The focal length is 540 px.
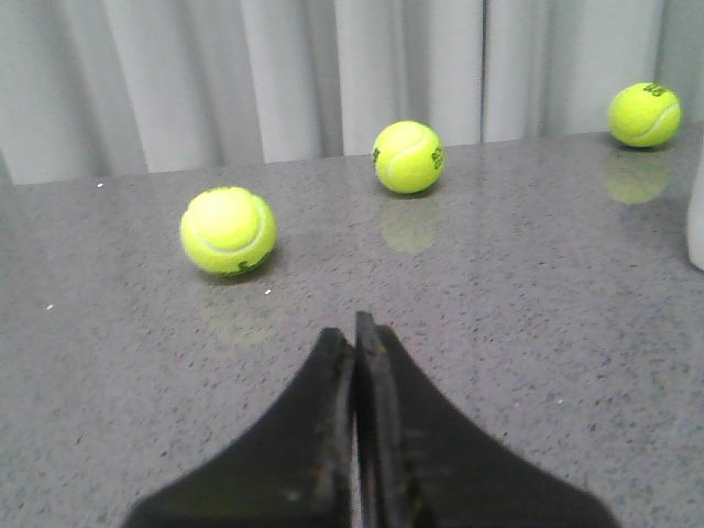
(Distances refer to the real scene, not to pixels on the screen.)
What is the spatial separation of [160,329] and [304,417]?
1.024 ft

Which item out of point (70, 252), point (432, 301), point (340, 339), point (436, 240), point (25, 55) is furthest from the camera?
point (25, 55)

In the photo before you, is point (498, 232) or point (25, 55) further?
point (25, 55)

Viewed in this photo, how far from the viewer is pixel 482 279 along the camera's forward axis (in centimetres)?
38.2

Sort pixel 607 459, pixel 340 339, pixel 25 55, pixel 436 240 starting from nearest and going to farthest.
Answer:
1. pixel 340 339
2. pixel 607 459
3. pixel 436 240
4. pixel 25 55

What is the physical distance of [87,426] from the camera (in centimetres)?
29.2

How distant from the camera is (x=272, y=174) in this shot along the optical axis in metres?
0.614

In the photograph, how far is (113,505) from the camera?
0.246 meters

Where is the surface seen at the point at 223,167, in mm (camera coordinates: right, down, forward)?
(-155, -86, 649)

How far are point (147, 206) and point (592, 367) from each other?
445mm

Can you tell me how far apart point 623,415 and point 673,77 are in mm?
562

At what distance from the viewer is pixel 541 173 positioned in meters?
0.542

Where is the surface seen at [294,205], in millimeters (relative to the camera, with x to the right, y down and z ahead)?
(-58, -34, 530)

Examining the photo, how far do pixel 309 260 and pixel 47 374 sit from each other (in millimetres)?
192

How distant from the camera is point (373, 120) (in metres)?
0.631

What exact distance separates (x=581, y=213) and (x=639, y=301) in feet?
0.426

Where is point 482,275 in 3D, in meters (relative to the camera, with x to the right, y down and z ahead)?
(0.093, 0.026, 0.387)

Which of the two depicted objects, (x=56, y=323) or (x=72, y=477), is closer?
(x=72, y=477)

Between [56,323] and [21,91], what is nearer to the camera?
[56,323]

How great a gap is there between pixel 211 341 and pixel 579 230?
293 millimetres

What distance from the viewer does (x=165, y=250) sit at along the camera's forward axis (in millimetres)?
467

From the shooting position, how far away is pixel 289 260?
43.2 centimetres

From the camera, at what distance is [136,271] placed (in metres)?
0.438
